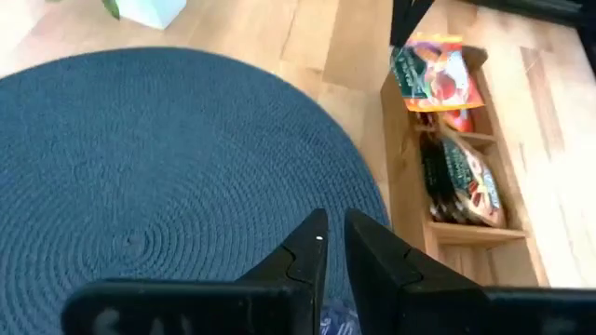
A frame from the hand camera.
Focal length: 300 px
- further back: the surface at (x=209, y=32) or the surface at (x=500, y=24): the surface at (x=500, y=24)
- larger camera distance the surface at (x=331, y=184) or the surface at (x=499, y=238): the surface at (x=331, y=184)
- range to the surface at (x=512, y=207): 21 cm
